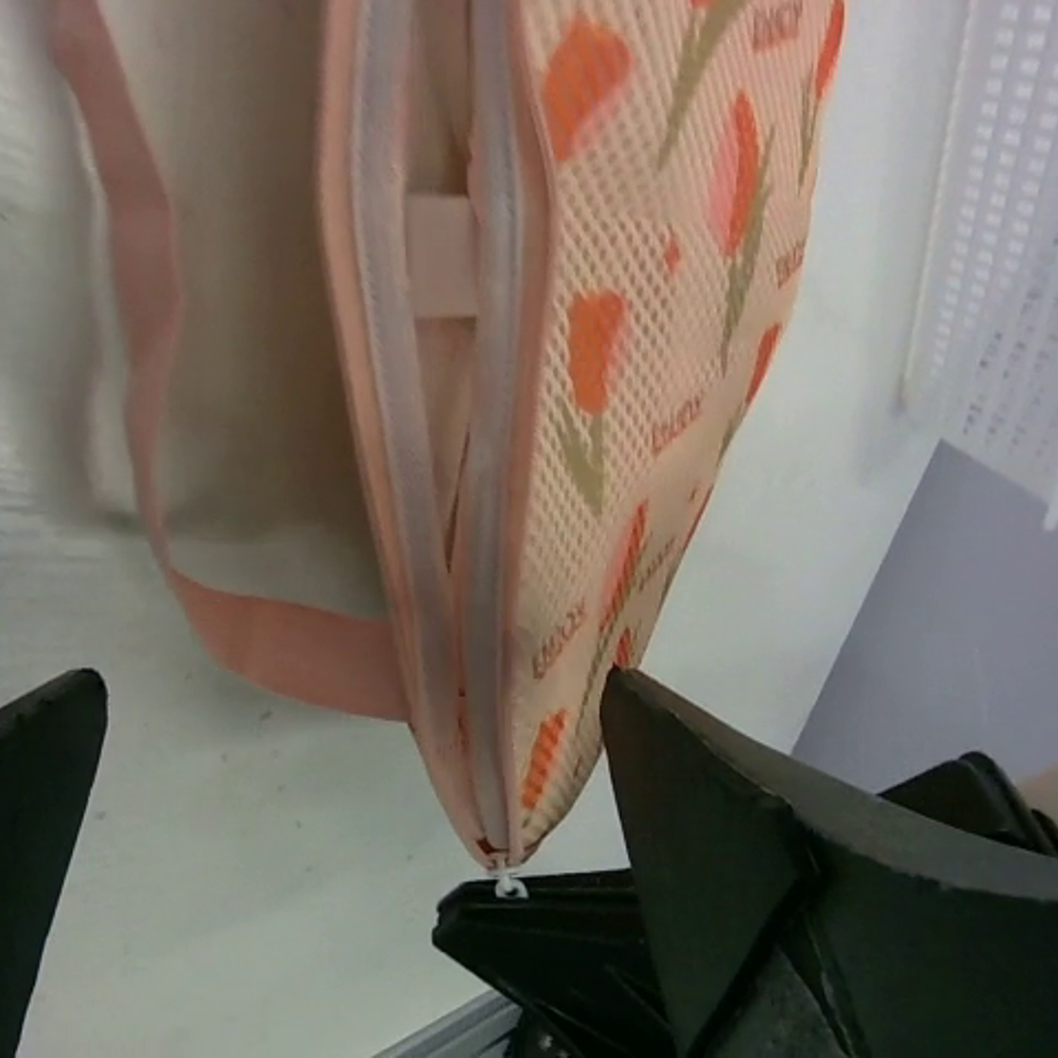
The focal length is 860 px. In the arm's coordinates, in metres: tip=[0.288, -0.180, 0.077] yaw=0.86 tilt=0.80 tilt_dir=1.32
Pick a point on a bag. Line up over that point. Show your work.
Bag: at (560, 192)
Where the gripper would land: (169, 536)
Offset right in the image ≈ 0.034 m
Offset up in the image ≈ 0.077 m
Image right, in the arm's axes = (cos(yaw), sin(yaw)) = (cos(0.86), sin(0.86)) = (0.652, 0.758)
Image up, in the arm's axes = (-sin(yaw), cos(yaw)) = (-0.758, 0.652)
Move = offset right × image right + offset up × image up = 0.034 × (0.652, 0.758) + 0.077 × (-0.758, 0.652) = (-0.036, 0.076) m
Target = tip + move = (0.288, -0.180) + (-0.036, 0.076) = (0.252, -0.104) m
Length of the move = √((-0.036)² + 0.076²) = 0.084 m
Already lined up (within 0.02 m)? 0.084 ≥ 0.02, so no
